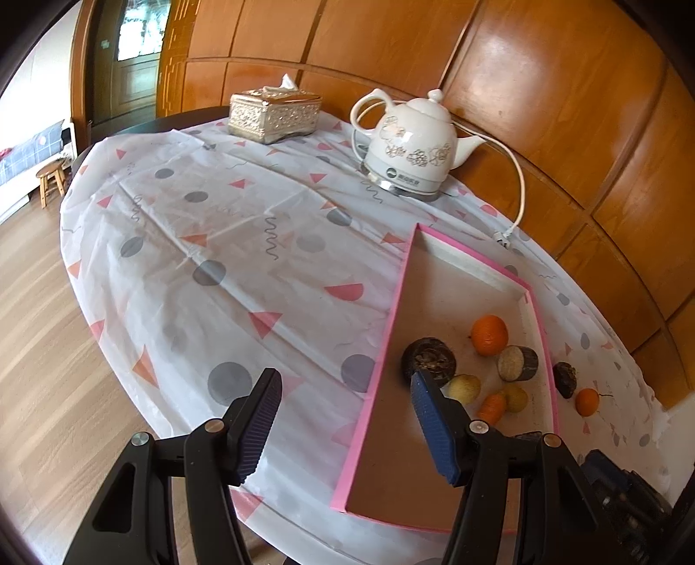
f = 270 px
| camera-to-spot at (173, 163) distance | 31.7 centimetres. |
| the spot at (169, 247) camera range | 21.2 centimetres. |
| 3D distance between the spot at (475, 363) and the spot at (151, 396) | 27.9 centimetres. |
| distant one of the spot at (151, 396), the spot at (226, 230) | The spot at (226, 230). |
| the spot at (475, 363) vs the spot at (204, 191) nearer | The spot at (475, 363). |
| distance from camera to the spot at (394, 401) | 18.2 centimetres. |
